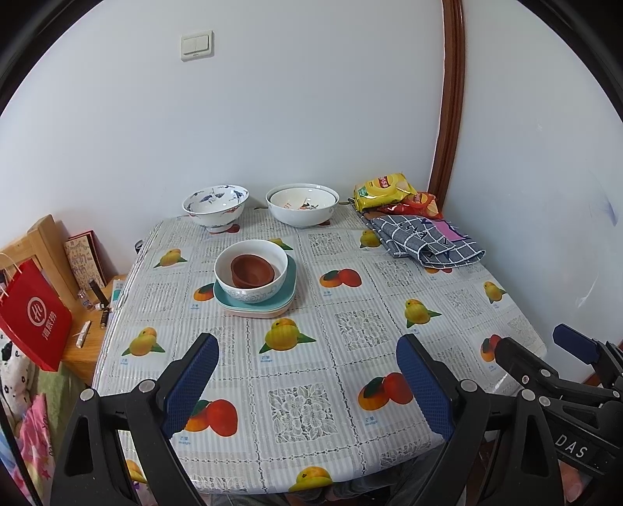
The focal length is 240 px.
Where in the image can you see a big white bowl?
(303, 208)

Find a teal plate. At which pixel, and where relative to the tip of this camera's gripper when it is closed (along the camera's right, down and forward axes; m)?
[290,281], offset (-0.029, -0.016, 0.272)

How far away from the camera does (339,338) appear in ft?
1.193

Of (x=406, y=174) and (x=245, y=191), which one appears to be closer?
(x=245, y=191)

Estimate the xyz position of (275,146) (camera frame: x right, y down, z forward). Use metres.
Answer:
(-0.094, -0.356, 0.619)

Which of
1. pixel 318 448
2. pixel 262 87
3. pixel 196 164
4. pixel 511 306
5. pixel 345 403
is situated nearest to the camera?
pixel 318 448

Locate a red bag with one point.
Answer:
[33, 315]

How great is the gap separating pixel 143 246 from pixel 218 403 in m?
0.494

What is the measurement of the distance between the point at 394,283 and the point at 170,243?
21.61 inches

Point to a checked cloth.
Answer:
(424, 241)

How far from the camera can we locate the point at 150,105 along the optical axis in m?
0.438

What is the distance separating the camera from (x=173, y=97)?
44.8cm

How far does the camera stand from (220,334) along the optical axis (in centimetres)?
35.9

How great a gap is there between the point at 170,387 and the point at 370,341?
1.084 ft

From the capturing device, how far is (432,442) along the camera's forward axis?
0.756ft

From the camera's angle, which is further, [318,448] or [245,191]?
[245,191]

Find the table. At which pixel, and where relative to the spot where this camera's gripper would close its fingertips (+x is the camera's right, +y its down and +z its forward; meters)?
[389, 311], offset (0.147, 0.038, 0.278)

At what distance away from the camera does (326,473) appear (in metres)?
0.207

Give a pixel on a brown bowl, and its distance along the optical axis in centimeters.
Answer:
[252, 270], 39.4 centimeters

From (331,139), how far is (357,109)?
0.417 feet

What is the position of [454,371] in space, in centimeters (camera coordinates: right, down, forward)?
(23.7, 16.3, 30.8)

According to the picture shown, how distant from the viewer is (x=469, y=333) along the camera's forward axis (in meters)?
0.362

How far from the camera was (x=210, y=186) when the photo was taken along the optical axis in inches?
25.29
